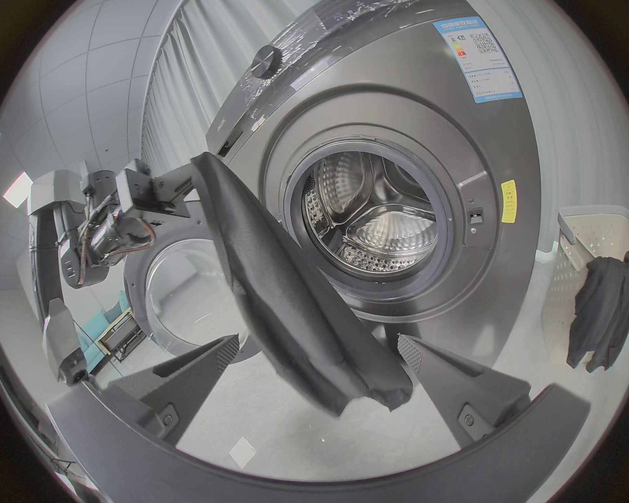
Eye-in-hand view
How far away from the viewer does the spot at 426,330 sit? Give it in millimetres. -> 315 mm
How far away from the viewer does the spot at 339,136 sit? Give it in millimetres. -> 219 mm
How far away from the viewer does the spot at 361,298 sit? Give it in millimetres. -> 376 mm
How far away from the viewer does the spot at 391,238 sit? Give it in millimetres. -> 565 mm
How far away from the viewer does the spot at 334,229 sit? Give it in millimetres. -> 663 mm
